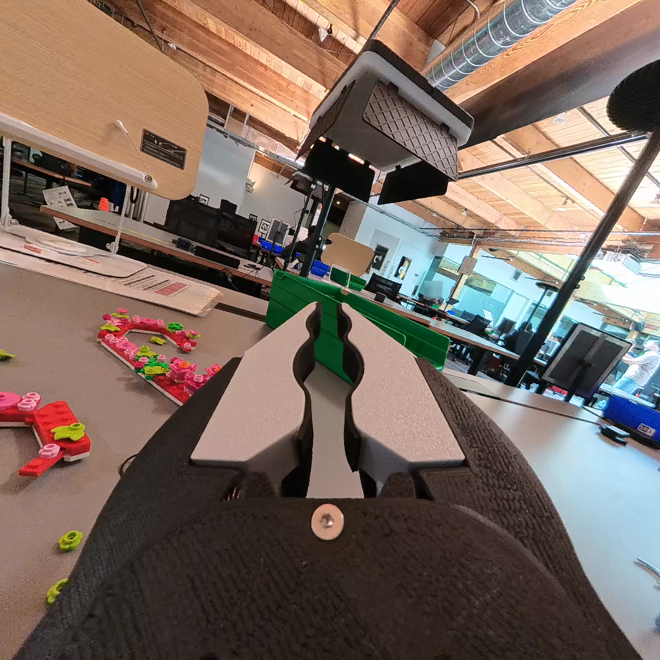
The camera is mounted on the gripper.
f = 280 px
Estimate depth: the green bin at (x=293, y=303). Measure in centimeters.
47.3 centimeters

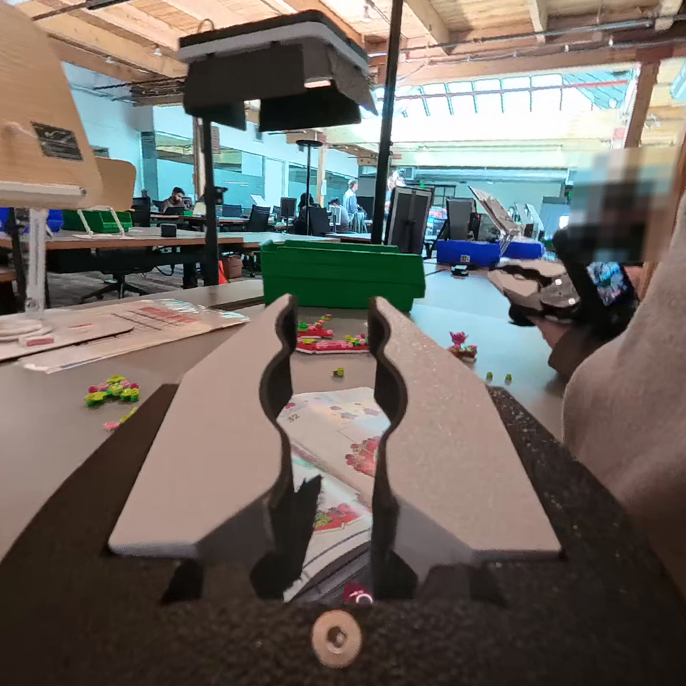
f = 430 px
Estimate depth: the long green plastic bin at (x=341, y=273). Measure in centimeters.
73.5 centimeters

